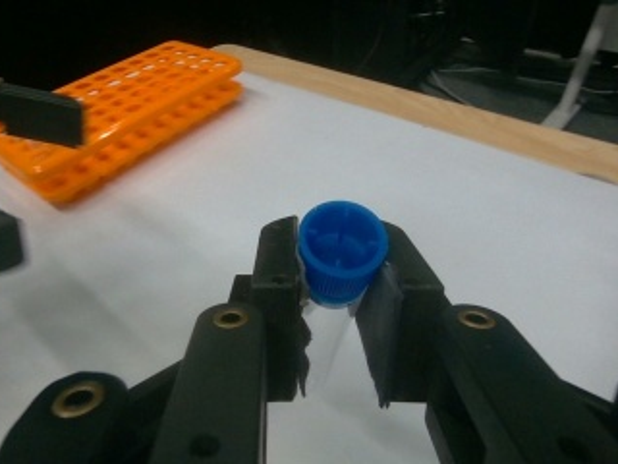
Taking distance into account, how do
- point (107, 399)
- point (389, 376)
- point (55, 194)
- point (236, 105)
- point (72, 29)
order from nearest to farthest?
point (107, 399)
point (389, 376)
point (55, 194)
point (236, 105)
point (72, 29)

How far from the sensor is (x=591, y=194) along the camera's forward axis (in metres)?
0.337

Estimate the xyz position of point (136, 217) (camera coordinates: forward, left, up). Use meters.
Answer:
(0.341, 0.144, 0.012)

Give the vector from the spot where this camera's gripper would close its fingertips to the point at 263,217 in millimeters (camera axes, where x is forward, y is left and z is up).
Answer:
(222, 39, 18)

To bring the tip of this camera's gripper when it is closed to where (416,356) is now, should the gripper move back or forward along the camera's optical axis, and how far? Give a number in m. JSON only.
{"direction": "back", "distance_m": 0.033}

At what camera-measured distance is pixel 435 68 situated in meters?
1.894

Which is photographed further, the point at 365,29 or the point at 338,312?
the point at 365,29

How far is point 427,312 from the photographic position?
76 mm

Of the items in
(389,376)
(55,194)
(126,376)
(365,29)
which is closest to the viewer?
(389,376)

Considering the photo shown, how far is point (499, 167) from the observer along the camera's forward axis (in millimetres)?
366

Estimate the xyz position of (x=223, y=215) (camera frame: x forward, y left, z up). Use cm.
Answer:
(33.8, 7.0, 1.3)

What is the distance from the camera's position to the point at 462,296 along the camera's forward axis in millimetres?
272

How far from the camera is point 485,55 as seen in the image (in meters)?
1.767

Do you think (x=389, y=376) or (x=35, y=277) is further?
(x=35, y=277)

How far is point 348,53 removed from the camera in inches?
61.07

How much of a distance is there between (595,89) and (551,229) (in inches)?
68.21

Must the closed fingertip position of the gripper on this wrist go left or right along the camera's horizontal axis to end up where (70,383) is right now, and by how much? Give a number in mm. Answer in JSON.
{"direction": "left", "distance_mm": 36}

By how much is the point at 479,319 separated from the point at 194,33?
4.736 ft

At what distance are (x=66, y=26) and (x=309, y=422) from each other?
99.6 cm

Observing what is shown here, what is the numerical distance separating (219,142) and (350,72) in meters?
1.310

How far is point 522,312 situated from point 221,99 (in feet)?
1.137

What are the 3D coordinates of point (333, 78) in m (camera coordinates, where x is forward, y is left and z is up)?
(0.550, -0.031, 0.201)

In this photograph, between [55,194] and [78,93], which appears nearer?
[55,194]

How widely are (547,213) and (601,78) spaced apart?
1.813 metres

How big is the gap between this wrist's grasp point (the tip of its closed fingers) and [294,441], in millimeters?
142

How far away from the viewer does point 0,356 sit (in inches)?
9.91

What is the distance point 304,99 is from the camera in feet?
1.546
